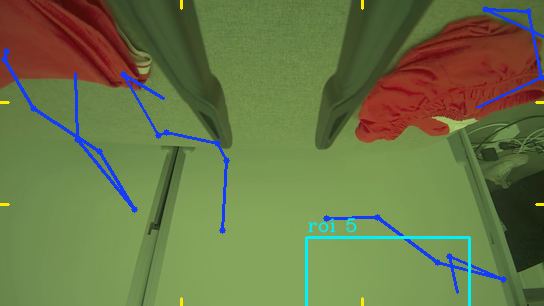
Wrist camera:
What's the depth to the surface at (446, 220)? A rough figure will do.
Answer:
69 cm
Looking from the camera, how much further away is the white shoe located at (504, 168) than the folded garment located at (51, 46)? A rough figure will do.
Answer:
99 cm
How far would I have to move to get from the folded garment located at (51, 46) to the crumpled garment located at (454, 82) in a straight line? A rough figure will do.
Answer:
37 cm
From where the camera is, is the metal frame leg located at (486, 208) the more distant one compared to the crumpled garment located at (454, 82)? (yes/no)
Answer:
Yes
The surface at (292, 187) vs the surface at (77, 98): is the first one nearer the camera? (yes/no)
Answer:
No
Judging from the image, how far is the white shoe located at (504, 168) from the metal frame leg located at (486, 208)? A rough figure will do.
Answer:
69 cm
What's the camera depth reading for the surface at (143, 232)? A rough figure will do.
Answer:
61 cm
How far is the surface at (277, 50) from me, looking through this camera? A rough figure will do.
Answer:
23 cm
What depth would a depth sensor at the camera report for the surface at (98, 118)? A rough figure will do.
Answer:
34 cm
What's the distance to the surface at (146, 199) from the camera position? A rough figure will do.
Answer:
65 cm
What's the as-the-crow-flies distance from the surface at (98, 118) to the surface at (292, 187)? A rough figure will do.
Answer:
52 cm
